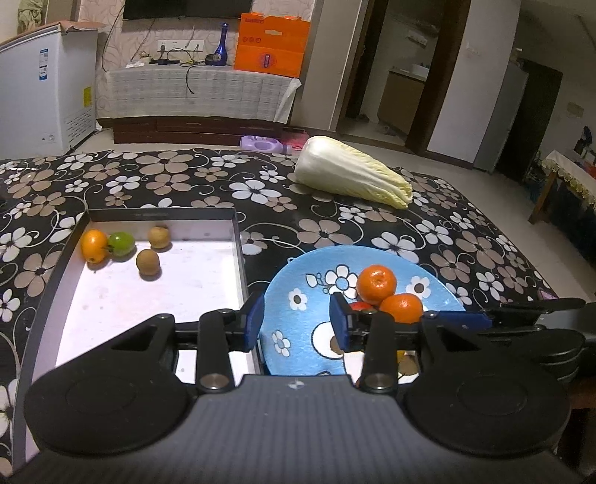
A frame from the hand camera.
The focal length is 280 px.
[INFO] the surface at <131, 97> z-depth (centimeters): 135.3
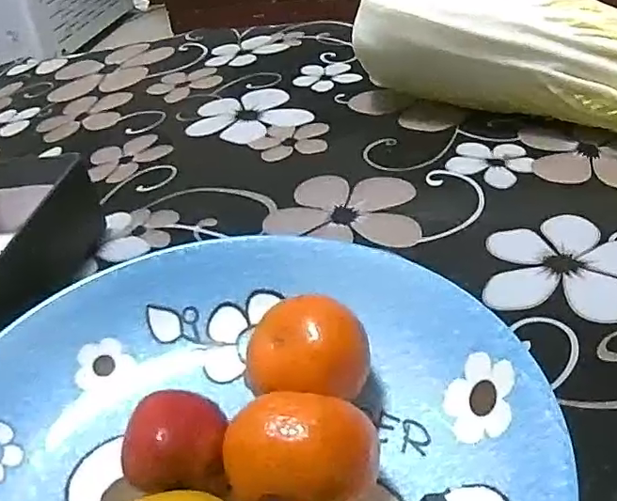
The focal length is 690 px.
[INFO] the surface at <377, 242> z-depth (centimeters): 30.2
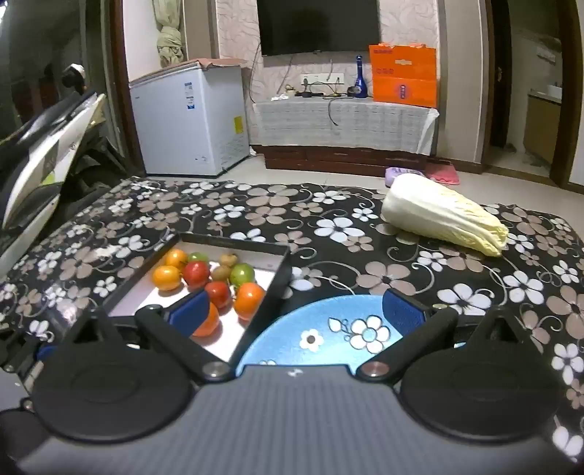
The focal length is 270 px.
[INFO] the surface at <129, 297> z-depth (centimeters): 28.0
